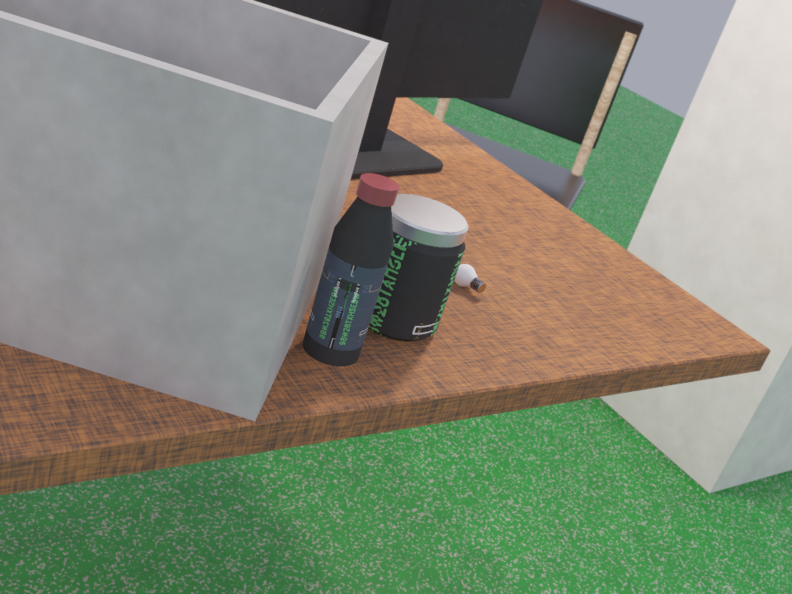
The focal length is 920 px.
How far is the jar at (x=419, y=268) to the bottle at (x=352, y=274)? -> 82 millimeters
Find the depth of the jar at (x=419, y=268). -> 754 millimeters
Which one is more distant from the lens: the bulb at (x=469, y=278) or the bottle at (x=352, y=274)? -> the bulb
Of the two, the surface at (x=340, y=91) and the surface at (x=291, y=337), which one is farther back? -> the surface at (x=291, y=337)
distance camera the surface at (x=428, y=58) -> 1210 millimeters
